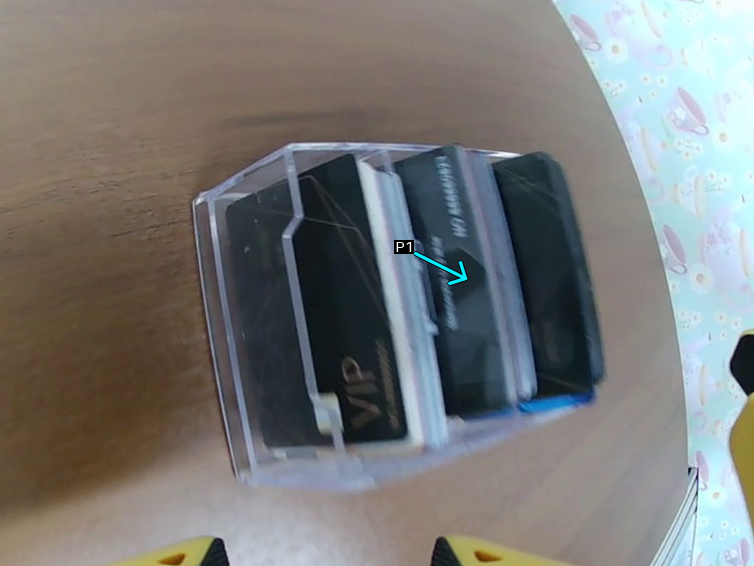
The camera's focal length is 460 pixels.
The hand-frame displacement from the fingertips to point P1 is 3.7 centimetres to the right, 3.5 centimetres up and 6.7 centimetres forward.
